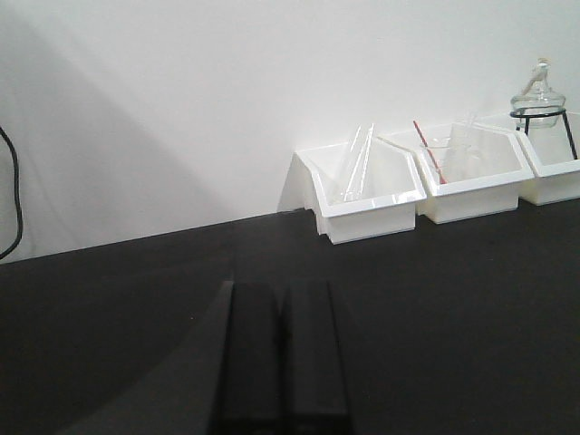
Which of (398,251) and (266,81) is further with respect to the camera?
(266,81)

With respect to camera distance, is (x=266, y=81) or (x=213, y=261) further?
(x=266, y=81)

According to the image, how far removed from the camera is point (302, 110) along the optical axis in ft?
2.747

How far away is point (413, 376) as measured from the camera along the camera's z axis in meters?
0.384

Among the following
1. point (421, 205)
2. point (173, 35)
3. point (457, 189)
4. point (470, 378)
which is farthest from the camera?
point (173, 35)

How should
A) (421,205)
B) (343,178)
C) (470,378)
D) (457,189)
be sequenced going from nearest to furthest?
1. (470,378)
2. (457,189)
3. (421,205)
4. (343,178)

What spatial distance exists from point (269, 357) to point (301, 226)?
698 millimetres

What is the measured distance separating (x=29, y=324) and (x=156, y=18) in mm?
517

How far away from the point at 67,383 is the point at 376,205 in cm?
44.0

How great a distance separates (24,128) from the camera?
2.584 feet

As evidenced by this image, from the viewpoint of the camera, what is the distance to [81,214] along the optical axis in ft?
2.751

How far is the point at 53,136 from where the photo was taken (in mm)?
797

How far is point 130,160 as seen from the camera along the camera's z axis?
825mm

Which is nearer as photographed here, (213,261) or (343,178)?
(213,261)

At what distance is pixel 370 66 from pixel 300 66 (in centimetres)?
13.0

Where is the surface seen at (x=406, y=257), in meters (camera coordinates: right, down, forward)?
(0.166, 0.082, 0.603)

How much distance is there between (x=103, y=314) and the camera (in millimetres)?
585

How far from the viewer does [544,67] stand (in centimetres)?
72.9

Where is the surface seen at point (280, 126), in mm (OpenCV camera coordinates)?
(-3, -132, 841)

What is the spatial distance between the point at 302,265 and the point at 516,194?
13.66 inches

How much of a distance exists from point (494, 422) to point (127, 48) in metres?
0.743

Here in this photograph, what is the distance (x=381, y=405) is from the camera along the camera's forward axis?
77 mm

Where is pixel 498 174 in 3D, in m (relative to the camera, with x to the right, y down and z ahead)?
(0.320, -0.032, 0.670)
